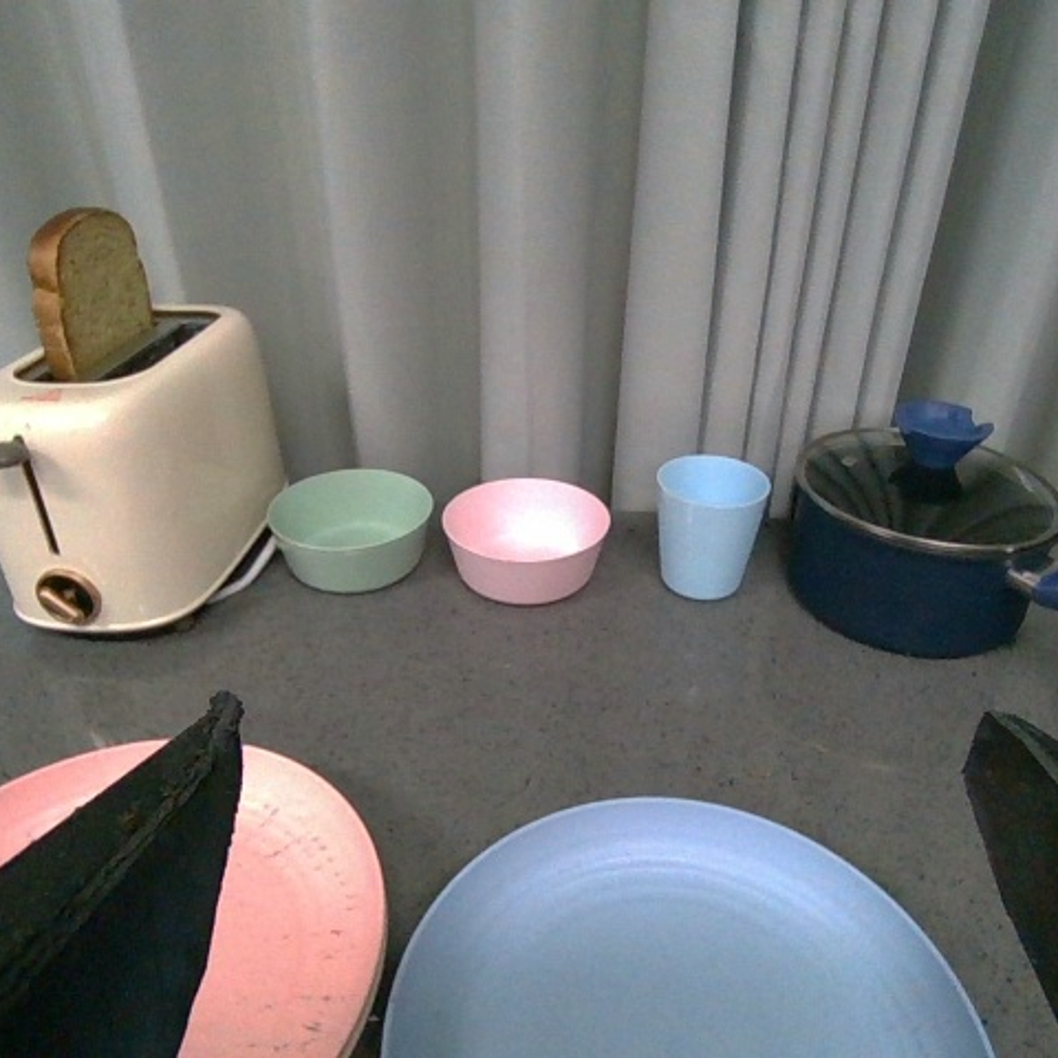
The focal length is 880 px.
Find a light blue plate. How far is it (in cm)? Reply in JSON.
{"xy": [679, 937], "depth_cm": 38.4}
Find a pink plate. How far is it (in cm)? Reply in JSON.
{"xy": [294, 884], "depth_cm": 39.8}
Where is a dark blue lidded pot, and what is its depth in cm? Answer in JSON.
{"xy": [922, 554], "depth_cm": 52.6}
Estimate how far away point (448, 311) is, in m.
0.687
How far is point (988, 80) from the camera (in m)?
0.568
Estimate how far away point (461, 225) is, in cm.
64.9
